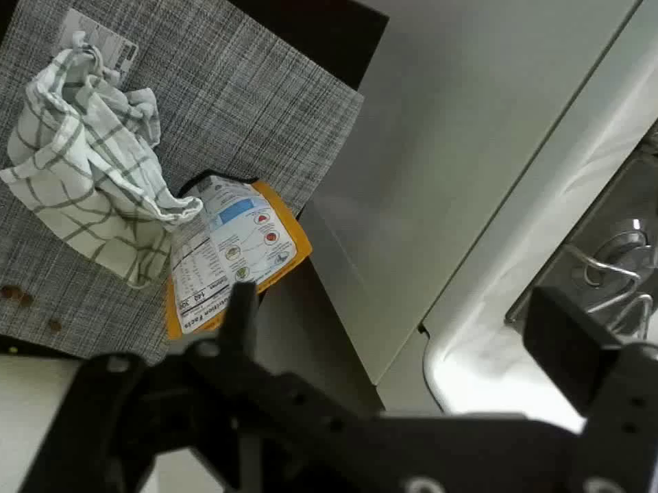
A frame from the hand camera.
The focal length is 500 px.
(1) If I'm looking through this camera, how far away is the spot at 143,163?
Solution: Roughly 0.439 m from the viewpoint.
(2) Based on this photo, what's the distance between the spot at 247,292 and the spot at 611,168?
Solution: Best guess: 0.455 m.
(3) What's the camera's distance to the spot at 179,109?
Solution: Its depth is about 0.484 m.
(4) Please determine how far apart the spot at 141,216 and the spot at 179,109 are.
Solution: My estimate is 0.113 m.
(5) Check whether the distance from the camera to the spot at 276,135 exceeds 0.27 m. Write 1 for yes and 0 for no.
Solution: 1
